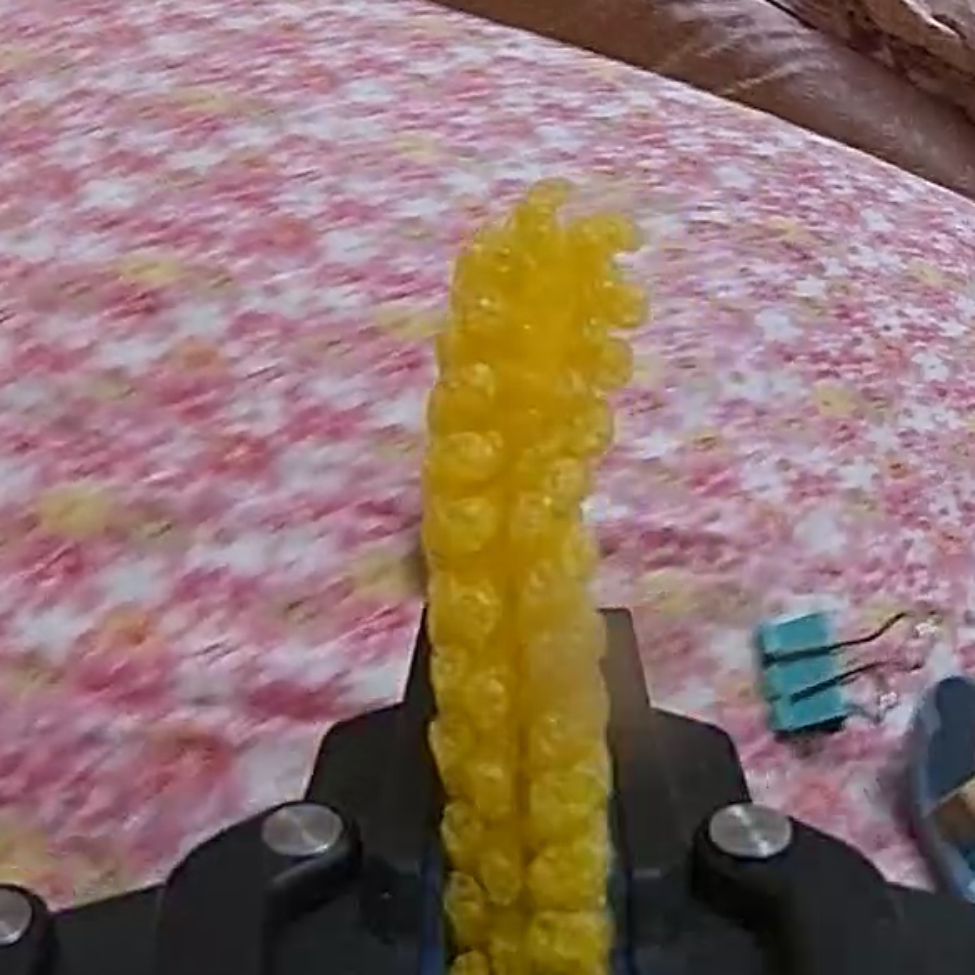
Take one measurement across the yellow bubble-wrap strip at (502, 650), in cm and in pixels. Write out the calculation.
True span ≈ 1.5 cm
Opposite edges: (426, 648), (604, 654)
Apparent span = √((604 - 426)² + (654 - 648)²) = 178 px
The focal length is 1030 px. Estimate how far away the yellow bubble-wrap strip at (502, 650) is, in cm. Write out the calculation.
Depth = focal length × true span / apparent span = 1030 × 1.5 / 178 = 8.7 cm
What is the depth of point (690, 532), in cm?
22.6
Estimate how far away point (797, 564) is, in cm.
23.2
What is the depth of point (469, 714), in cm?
8.2
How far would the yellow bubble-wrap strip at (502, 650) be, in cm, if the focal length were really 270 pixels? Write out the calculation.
Depth = focal length × true span / apparent span = 270 × 1.5 / 178 = 2.3 cm
